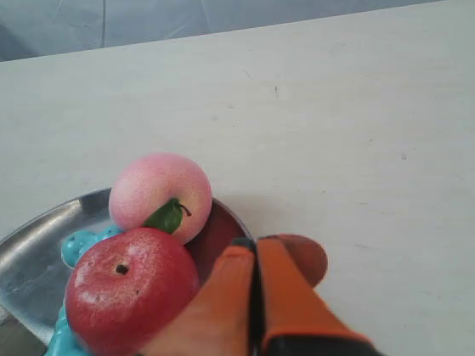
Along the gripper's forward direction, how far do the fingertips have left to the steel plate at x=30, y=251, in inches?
roughly 8.4 inches
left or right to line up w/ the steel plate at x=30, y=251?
left
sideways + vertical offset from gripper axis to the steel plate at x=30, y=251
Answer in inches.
7.6 inches to the left; 5.2 inches down
